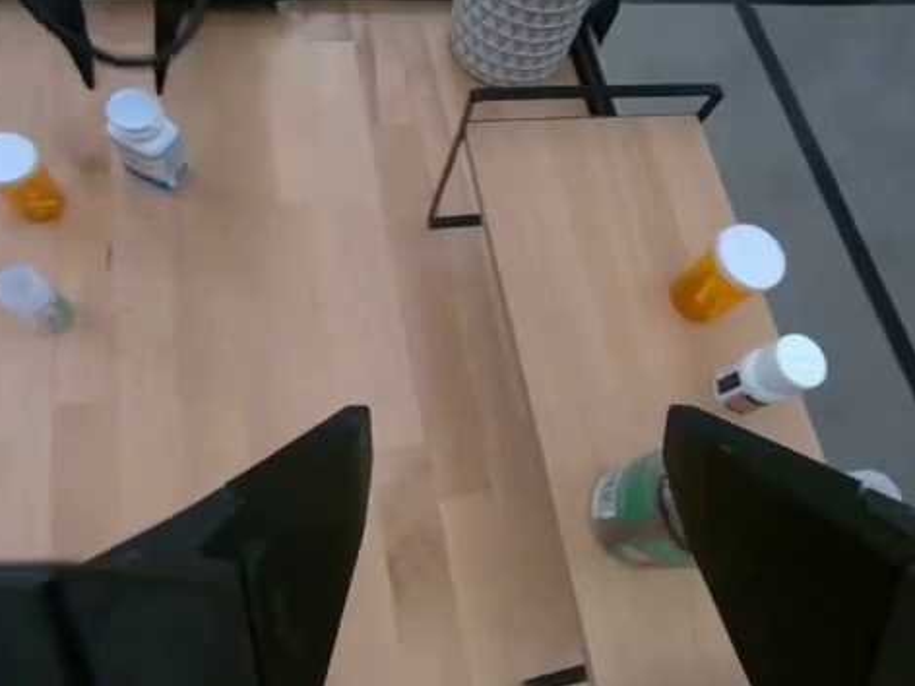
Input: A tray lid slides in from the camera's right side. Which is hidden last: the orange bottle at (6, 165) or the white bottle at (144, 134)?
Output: The orange bottle
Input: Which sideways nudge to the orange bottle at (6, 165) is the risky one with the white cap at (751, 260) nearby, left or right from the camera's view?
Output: Right
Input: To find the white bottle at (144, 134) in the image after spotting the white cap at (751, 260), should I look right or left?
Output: Left
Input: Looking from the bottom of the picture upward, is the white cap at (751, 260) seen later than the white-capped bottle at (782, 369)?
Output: Yes
